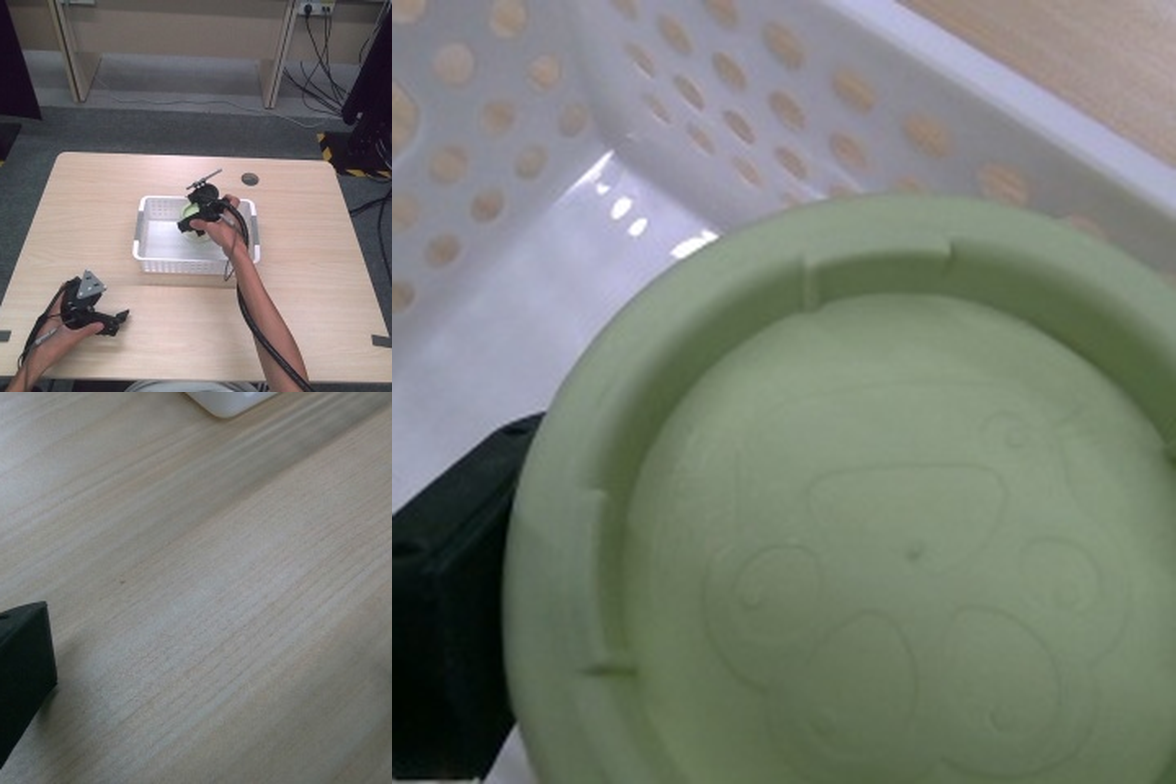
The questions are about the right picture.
What's the range from the camera to the pale green round plastic bowl @ x=932, y=524?

~7.2 centimetres

depth of the white perforated plastic basket @ x=537, y=210

~17.5 centimetres

Tell me how far into the scene the spot at x=717, y=711 sits, measured from the camera.

~6.8 centimetres

Now find how far the pale green round plastic bowl @ x=932, y=524 is from the spot at x=559, y=122.

~13.7 centimetres

how far is it the white perforated plastic basket @ x=537, y=210 to the spot at x=1069, y=609

~15.3 centimetres

